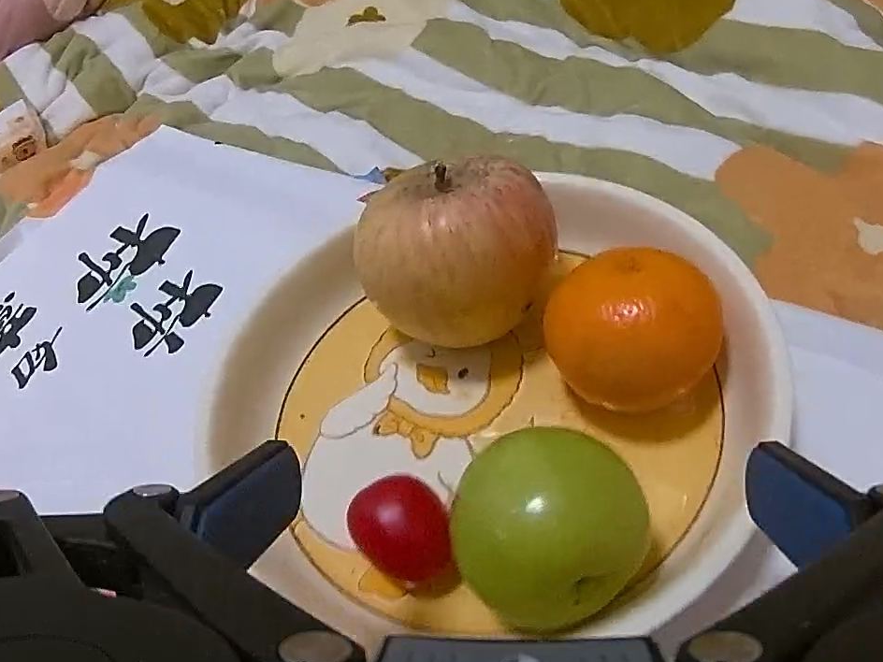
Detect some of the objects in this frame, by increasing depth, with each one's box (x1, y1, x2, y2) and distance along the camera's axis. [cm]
1. green apple: [450, 427, 650, 632], 15.5 cm
2. red cherry tomato: [347, 475, 453, 583], 19.3 cm
3. round cream plate: [204, 174, 793, 654], 26.9 cm

